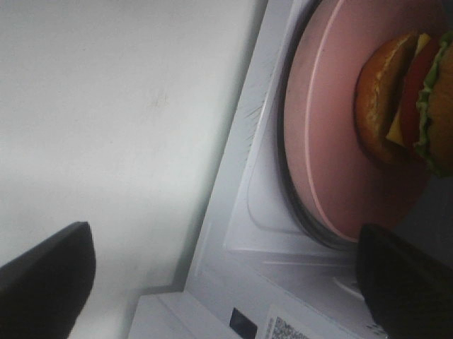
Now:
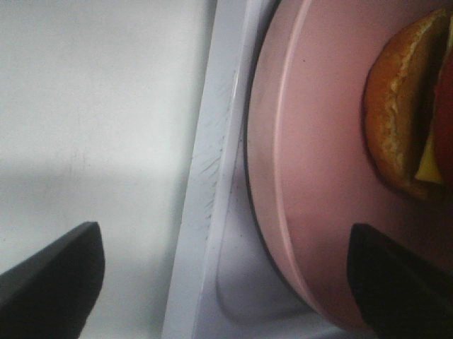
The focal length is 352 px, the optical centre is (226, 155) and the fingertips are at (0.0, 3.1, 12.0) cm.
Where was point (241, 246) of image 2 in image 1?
[265, 172]
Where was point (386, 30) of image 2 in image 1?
[376, 40]
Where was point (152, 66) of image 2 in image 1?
[215, 40]
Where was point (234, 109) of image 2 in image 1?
[275, 75]
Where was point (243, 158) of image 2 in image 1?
[275, 111]
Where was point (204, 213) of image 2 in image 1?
[246, 143]
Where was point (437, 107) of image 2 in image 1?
[405, 90]
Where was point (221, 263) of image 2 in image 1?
[252, 178]
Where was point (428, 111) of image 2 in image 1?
[399, 94]
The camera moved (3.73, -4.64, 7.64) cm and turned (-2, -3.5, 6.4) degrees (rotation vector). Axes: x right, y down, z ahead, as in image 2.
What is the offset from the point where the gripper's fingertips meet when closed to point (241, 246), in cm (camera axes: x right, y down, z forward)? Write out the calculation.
In image 1: (265, 172)
Lens distortion: small
With the camera's turn undone = (265, 172) rotated by (2, 3.5, -6.4) degrees = (288, 154)
Disparity in y = 154 - 246 = -92 px
Pixels from centre = 154 - 155 = -1 px
Depth = (focal length * move down - pixels from centre * move ahead) / disparity = (352 * (-4.64) - (-1) * 7.64) / (-92) = (-1633.28 - (-7.64)) / (-92) = -1625.64 / (-92) = 17.7 cm
Right of the camera = (x - centre x) * depth / focal length = (241 - 226) * 17.7 / 352 = 0.8 cm
Down from the camera = (y - centre y) * depth / focal length = (246 - 155) * 17.7 / 352 = 4.6 cm
Offset = (right, down, depth) - fingertips = (0.8, 4.6, 17.7) - (0.0, 3.1, 12.0) = (0.8, 1.5, 5.7) cm
Would the fingertips close on that exact spot? no
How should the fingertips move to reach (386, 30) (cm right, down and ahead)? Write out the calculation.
In image 1: (376, 40)
Lens distortion: small
With the camera's turn undone = (376, 40) rotated by (2, 3.5, -6.4) degrees = (389, 5)
Disparity in y = 5 - 30 = -25 px
Pixels from centre = 5 - 155 = -150 px
Depth = (focal length * move down - pixels from centre * move ahead) / disparity = (352 * (-4.64) - (-150) * 7.64) / (-25) = (-1633.28 - (-1146)) / (-25) = -487.28 / (-25) = 19.5 cm
Right of the camera = (x - centre x) * depth / focal length = (386 - 226) * 19.5 / 352 = 8.9 cm
Down from the camera = (y - centre y) * depth / focal length = (30 - 155) * 19.5 / 352 = -6.9 cm
Offset = (right, down, depth) - fingertips = (8.9, -6.9, 19.5) - (0.0, 3.1, 12.0) = (8.9, -10.0, 7.5) cm
Would the fingertips close on that exact spot? no
